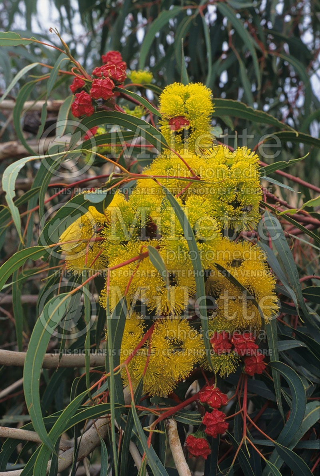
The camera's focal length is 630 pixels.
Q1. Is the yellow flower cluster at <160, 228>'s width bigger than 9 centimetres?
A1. yes

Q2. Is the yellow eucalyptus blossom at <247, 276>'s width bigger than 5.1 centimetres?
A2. yes

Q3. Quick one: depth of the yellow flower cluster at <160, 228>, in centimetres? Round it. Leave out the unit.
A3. 56

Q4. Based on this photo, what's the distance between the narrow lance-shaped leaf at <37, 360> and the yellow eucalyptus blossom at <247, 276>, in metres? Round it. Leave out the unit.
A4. 0.21

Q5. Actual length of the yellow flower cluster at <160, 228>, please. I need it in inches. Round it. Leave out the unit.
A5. 11

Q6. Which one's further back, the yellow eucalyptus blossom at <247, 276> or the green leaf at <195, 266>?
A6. yellow eucalyptus blossom

